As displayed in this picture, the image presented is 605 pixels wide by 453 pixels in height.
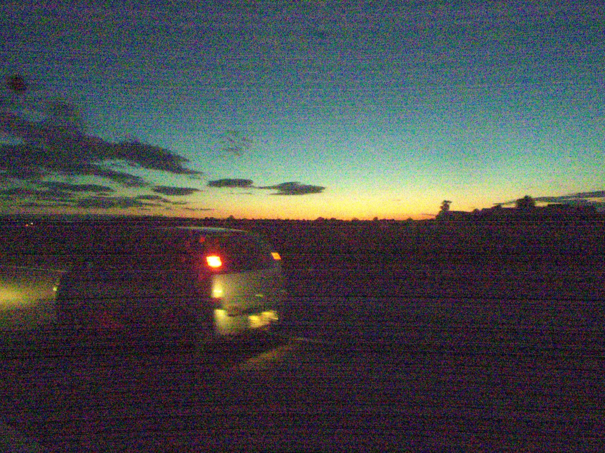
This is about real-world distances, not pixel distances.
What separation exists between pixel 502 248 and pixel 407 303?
10.0 m

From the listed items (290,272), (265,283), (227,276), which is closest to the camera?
(265,283)

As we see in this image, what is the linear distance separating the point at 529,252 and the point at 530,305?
7999 mm

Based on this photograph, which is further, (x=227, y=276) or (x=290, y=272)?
(x=290, y=272)

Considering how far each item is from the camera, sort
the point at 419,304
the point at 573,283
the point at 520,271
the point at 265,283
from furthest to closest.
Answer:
1. the point at 520,271
2. the point at 573,283
3. the point at 419,304
4. the point at 265,283

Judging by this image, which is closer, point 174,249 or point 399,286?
point 174,249

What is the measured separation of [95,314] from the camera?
5302mm

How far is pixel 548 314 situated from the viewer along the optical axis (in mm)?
7257

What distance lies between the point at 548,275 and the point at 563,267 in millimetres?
2382

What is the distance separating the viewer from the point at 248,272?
4.06 m

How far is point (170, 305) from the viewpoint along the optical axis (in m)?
4.48

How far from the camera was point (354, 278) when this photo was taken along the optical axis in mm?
13200

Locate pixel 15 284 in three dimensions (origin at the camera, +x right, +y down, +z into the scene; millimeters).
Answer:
(-8941, 1750, 11430)

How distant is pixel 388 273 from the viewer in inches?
512

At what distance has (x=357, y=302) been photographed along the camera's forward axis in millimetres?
8515

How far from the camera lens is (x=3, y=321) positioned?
258 inches

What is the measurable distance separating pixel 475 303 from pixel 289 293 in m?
6.13

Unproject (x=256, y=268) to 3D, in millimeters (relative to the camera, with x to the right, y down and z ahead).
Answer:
(-495, 442, 3990)

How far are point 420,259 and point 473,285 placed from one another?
3.89 meters

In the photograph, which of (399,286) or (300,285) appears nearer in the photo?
(300,285)

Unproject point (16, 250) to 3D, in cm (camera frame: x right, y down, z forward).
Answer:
(-2245, 178, 2880)

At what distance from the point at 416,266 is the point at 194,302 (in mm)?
10862

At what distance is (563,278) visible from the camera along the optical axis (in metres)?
10.9
